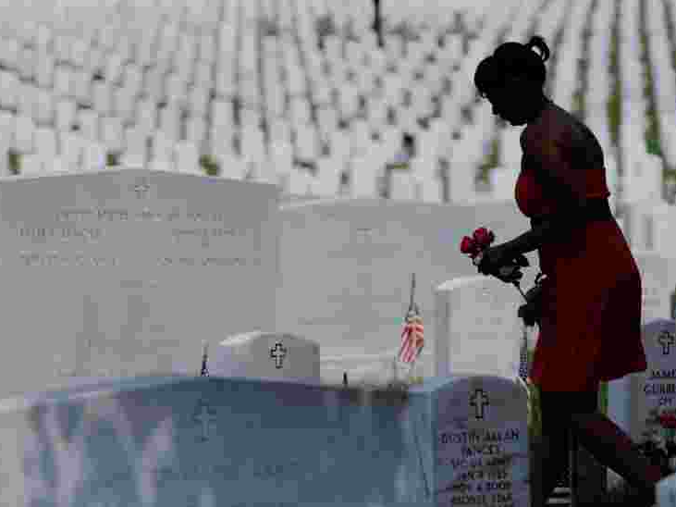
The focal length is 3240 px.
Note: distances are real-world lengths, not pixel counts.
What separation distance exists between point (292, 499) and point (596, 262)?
167 centimetres

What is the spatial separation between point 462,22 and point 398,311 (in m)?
47.1

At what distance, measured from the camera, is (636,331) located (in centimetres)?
1159

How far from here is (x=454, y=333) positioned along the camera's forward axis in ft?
61.6

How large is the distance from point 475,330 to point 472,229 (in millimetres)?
3753

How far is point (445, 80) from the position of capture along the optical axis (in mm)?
54252

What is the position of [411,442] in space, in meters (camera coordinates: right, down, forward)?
(0.26, 0.67, 11.50)

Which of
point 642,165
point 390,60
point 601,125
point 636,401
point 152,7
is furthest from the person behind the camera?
point 152,7

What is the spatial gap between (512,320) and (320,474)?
353 inches

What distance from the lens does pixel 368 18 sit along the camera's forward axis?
226 ft

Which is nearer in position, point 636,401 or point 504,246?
point 504,246

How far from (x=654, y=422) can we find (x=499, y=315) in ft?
14.7

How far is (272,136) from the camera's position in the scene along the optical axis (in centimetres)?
4611

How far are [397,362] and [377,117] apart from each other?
26.8 meters

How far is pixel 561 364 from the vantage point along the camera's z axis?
11403 millimetres

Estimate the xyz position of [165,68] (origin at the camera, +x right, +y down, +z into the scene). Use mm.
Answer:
(-2946, -3160, 55455)

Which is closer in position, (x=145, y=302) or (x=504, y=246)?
(x=504, y=246)

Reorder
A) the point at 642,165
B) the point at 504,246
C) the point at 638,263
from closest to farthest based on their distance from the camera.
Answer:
1. the point at 504,246
2. the point at 638,263
3. the point at 642,165

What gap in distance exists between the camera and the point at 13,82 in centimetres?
5021

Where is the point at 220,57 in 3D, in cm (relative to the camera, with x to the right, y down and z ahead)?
(-210, -349, 5777)

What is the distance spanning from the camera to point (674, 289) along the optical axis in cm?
2355

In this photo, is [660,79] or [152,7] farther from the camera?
[152,7]

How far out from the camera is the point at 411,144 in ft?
146
